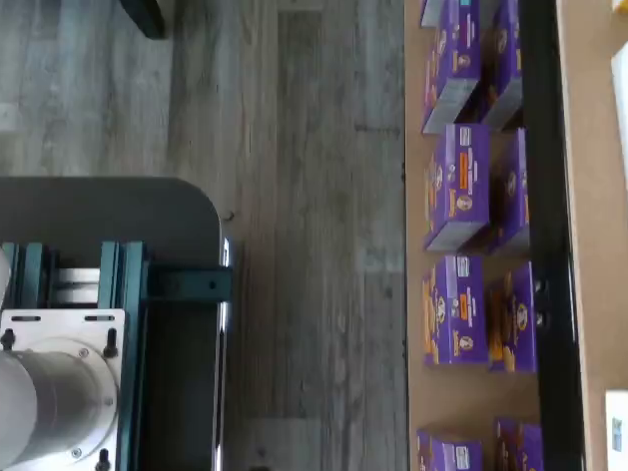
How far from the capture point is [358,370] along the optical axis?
39.54 inches

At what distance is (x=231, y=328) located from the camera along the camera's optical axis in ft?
3.359

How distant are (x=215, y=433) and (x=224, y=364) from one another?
0.091 metres

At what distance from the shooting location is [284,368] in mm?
1007

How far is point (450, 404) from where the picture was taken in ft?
3.004

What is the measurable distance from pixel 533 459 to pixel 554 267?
0.471 metres

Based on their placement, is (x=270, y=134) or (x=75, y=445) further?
(x=270, y=134)

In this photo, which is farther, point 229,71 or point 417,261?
point 229,71

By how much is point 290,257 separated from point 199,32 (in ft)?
1.551

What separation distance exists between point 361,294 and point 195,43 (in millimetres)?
571

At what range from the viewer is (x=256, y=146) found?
110.4 centimetres

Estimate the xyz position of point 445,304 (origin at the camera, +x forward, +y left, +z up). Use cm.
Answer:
(76.7, -16.9, -8.9)

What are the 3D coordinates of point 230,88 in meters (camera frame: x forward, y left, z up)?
(1.132, 0.156, 0.274)

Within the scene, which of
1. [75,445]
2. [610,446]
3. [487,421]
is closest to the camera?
[610,446]

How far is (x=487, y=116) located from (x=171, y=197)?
53.5 cm

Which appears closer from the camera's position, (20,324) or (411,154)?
(20,324)

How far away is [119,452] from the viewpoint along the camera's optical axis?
59.7cm

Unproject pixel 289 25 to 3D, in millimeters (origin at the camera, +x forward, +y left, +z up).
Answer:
(1164, 48, 401)

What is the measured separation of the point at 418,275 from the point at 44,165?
69.3cm

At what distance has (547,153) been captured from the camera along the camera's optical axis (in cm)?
37.0

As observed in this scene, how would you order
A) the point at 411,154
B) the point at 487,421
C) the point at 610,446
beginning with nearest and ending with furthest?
the point at 610,446 → the point at 487,421 → the point at 411,154

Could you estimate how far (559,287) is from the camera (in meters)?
0.351

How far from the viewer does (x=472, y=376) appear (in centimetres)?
92.5
